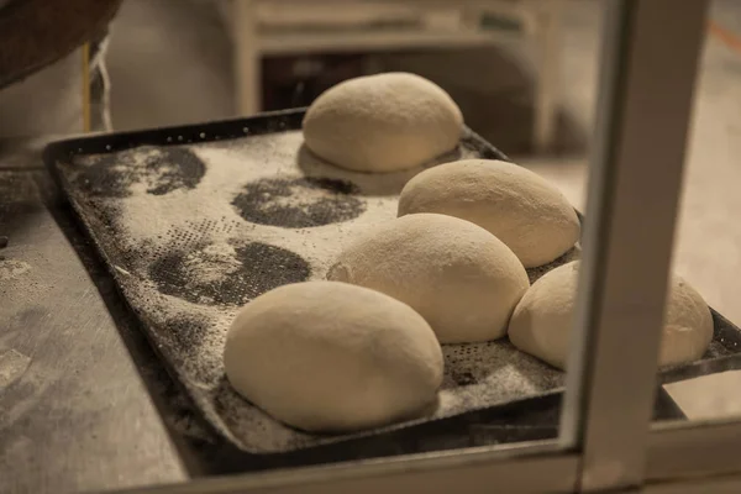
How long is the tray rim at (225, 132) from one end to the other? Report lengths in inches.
27.4in

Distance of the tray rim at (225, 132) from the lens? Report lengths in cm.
146.6cm

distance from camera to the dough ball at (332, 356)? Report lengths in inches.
40.1in

